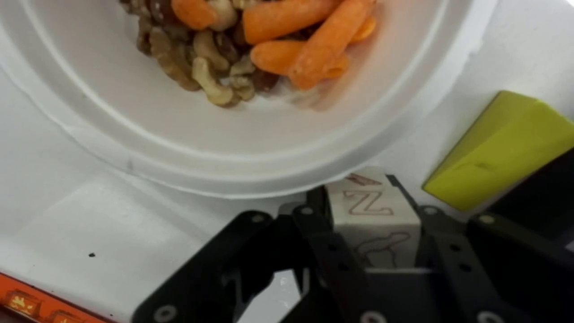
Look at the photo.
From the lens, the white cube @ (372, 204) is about 13.1 cm away.
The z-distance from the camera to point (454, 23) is 9.7 cm.
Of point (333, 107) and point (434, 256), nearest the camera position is point (434, 256).
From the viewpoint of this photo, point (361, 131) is 11.0 cm away.
